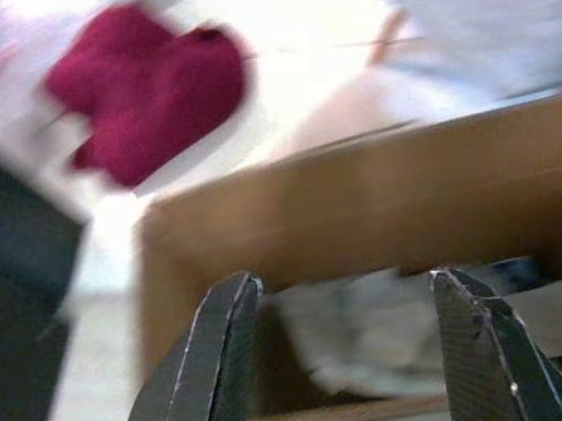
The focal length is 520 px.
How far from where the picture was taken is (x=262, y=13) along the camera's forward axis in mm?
1049

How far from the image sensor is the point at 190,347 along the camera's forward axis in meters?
0.08

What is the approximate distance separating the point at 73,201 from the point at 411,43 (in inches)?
26.57

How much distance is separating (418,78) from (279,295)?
50.7 cm

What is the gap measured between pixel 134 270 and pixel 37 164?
0.68 meters

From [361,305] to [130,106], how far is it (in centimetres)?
52.0

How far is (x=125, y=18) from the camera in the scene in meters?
0.84

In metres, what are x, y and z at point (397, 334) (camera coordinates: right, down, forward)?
(0.132, 0.141, 0.570)

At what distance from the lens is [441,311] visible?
11.0 centimetres

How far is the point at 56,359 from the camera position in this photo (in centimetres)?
81.7

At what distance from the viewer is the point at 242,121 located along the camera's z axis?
0.95m

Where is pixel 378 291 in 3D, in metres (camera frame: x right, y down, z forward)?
(0.117, 0.097, 0.603)

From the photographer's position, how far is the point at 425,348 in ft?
1.84

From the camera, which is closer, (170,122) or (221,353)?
(221,353)

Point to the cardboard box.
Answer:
(408, 197)

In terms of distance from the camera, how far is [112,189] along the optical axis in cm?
94.9

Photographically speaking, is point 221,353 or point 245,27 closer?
point 221,353

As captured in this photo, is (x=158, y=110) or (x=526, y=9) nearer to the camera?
(x=526, y=9)
